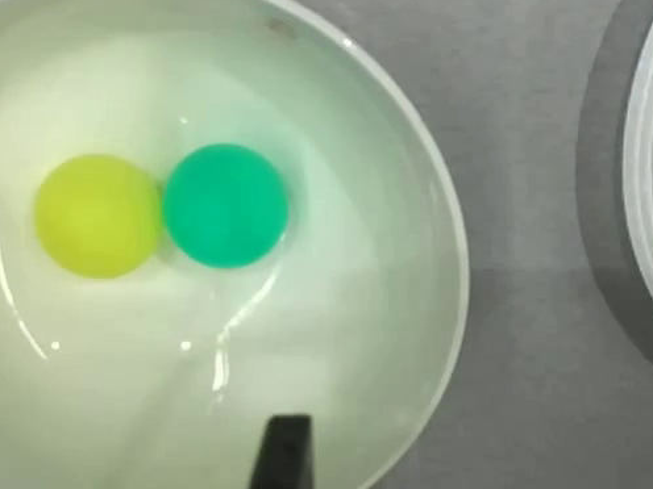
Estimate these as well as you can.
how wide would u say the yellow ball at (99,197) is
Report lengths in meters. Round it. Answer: Just about 0.04 m.
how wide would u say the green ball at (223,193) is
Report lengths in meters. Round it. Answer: Just about 0.04 m.
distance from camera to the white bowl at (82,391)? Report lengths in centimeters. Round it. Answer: It's about 33 cm away.
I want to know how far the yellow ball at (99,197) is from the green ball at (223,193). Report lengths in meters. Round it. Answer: Somewhere around 0.04 m.
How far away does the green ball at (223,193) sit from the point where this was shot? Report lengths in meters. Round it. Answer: Maybe 0.30 m.
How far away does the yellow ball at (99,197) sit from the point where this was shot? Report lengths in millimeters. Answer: The camera is 303 mm from the yellow ball at (99,197).
